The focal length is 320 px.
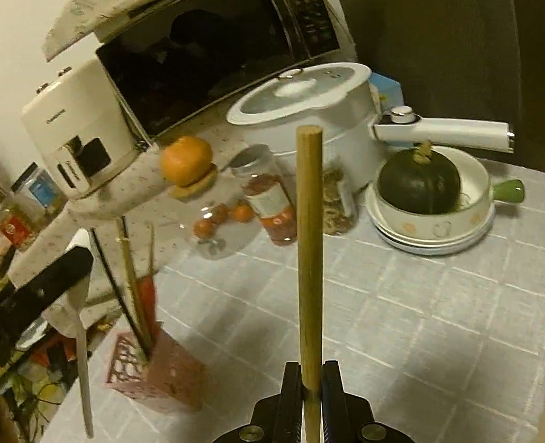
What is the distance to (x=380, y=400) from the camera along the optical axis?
0.856ft

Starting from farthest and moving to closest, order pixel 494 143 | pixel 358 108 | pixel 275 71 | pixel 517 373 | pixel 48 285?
pixel 275 71 → pixel 358 108 → pixel 494 143 → pixel 517 373 → pixel 48 285

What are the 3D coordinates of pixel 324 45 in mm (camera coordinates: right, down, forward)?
(96, -387, 608)

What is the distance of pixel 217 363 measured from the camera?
0.372 metres

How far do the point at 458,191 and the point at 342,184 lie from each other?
15.0cm

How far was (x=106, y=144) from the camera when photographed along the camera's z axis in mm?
646

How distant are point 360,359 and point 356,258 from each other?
5.65 inches

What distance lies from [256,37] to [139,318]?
54.8cm

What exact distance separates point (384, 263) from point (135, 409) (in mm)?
401

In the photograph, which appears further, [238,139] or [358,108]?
[238,139]

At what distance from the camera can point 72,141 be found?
59.8cm

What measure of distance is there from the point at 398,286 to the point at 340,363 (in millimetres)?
115

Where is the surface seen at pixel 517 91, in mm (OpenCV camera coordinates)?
(413, -264, 412)

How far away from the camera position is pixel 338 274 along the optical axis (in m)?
0.400

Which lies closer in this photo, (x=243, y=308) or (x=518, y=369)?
(x=518, y=369)

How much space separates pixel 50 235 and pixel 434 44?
0.996 m

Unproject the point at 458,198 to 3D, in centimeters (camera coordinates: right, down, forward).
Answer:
(21.1, -3.5, 32.4)

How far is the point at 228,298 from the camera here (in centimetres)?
45.0

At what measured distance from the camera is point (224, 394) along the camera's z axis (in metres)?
0.335

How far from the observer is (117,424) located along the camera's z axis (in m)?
0.358

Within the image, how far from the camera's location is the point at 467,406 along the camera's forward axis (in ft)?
0.711

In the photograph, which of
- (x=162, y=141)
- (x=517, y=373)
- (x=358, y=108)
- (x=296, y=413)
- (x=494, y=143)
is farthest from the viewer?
(x=162, y=141)
